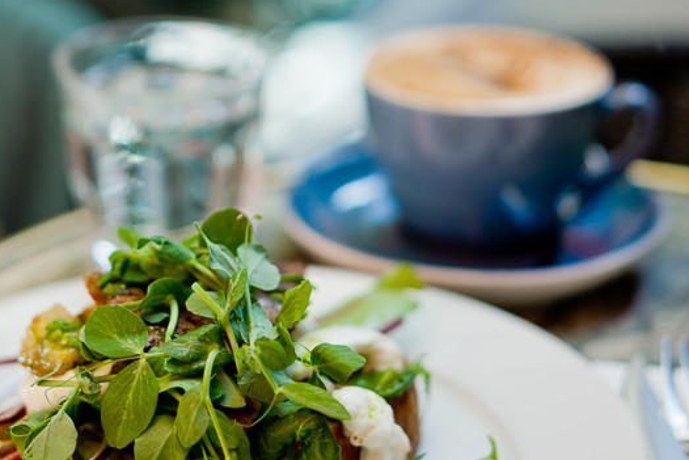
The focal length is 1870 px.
| measured distance pixel [195, 177] to the blue saucer located at [518, 277] | 15 centimetres |
| dist the cappuccino cup located at [498, 130] to the glass of water located at [160, 118] | 14 centimetres |
| depth of the glass of water located at [160, 118] | 79 centimetres |
| viewer distance to the blue saucer located at [518, 277] | 74 centimetres |
| point-to-point distance pixel [102, 345]–pixel [642, 126] | 33 centimetres |
| more remote of pixel [102, 345] and the cappuccino cup located at [498, 130] | The cappuccino cup located at [498, 130] |
| pixel [181, 80] range from camera | 81 centimetres |
| camera-to-pixel [642, 126] distance | 81 centimetres |
